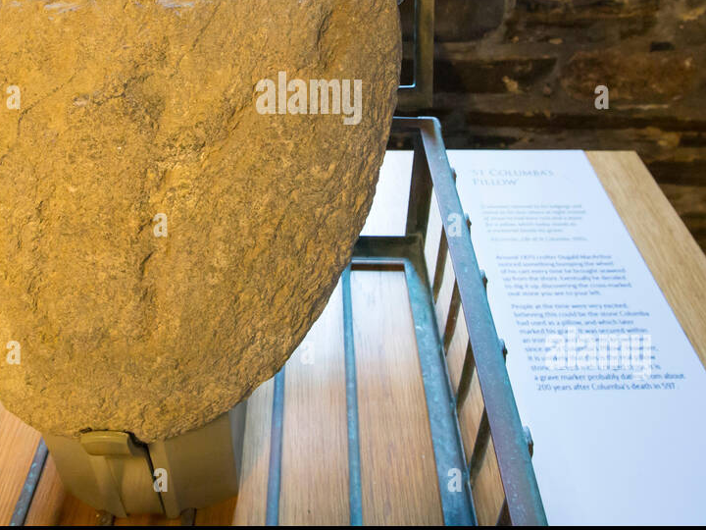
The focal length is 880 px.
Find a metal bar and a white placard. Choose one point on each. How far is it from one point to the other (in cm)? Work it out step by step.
Metal bar: pixel (481, 341), depth: about 68.2 cm
White placard: pixel (602, 354), depth: about 89.2 cm
Gap across the image: about 17.6 cm
Depth gap = 89.2 - 68.2 = 21.0 cm
Distance = sqrt(gap across the image^2 + depth gap^2) = sqrt(17.6^2 + 21.0^2) = 27.4 cm
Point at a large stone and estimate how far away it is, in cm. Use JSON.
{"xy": [139, 128], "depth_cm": 56.5}
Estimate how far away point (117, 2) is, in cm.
58.2
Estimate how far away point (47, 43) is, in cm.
57.3
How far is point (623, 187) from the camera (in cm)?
112.5
